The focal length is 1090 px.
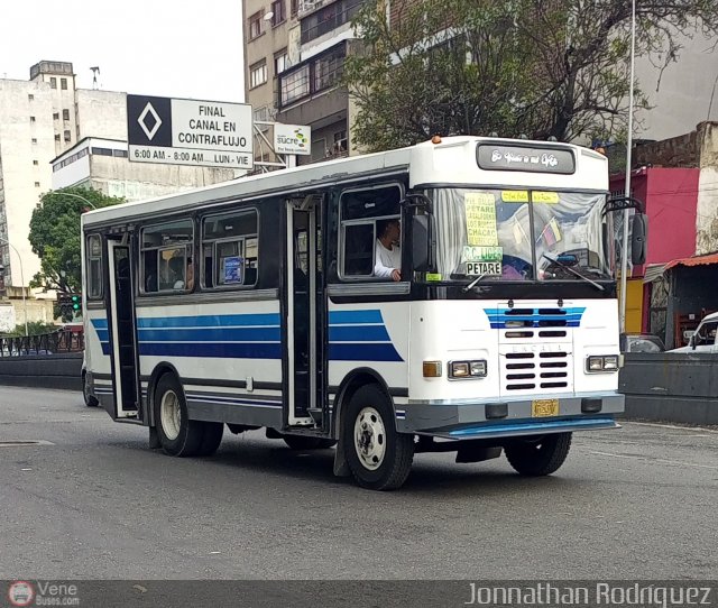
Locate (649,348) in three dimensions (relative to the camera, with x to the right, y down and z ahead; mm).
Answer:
(6598, 1008, 24734)

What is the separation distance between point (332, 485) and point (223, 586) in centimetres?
403

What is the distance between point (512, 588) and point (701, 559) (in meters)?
1.46

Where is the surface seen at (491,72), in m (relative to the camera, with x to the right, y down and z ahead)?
(3.32, -5.79, 27.16)

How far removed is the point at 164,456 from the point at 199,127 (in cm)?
1876

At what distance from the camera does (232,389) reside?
12.0 meters

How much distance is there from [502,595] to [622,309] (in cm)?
2051

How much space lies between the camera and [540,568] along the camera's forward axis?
267 inches

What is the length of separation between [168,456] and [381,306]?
495 centimetres

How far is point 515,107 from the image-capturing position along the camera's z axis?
27.8m

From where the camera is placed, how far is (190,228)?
42.0 ft

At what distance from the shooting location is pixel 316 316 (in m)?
10.8

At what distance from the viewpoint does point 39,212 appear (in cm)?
7644

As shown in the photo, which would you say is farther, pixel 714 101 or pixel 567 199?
pixel 714 101

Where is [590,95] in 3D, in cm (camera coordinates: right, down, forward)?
(599, -538, 2811)

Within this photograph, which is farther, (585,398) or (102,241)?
(102,241)

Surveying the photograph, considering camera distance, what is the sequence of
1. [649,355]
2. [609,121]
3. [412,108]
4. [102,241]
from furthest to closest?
[609,121] > [412,108] > [649,355] > [102,241]

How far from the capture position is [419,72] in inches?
1086

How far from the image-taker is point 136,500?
991 centimetres

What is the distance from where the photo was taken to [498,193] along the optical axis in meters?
9.59

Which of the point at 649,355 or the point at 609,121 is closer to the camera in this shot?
the point at 649,355

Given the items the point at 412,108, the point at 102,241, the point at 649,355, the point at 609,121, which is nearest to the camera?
the point at 102,241

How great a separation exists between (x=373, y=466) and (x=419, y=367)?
1.23 m
